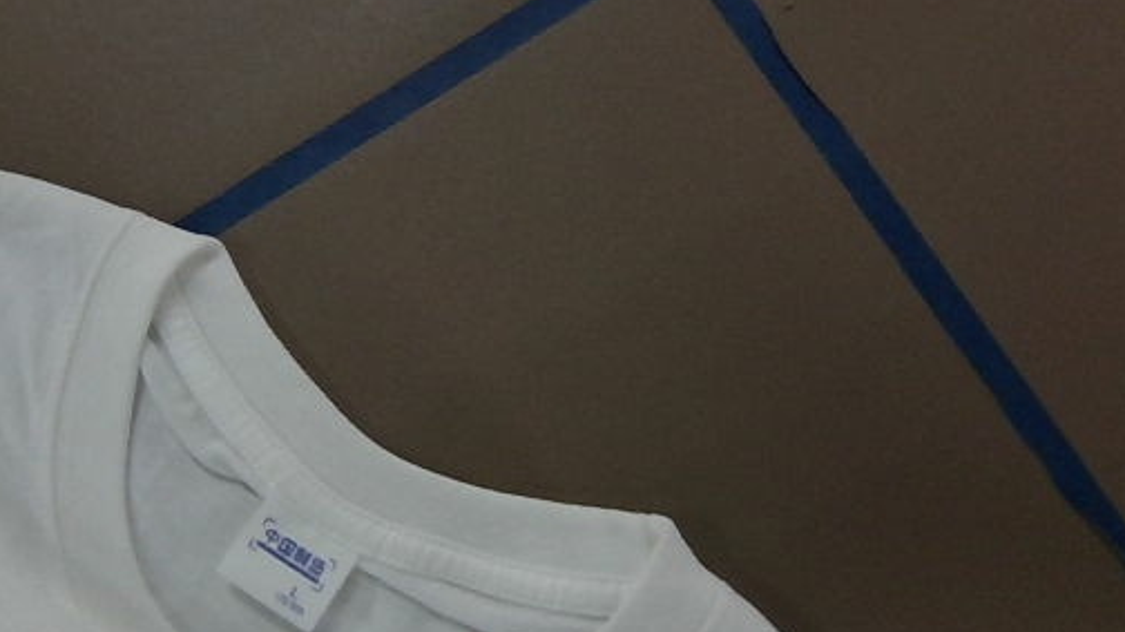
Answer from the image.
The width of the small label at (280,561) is 3.0 centimetres.
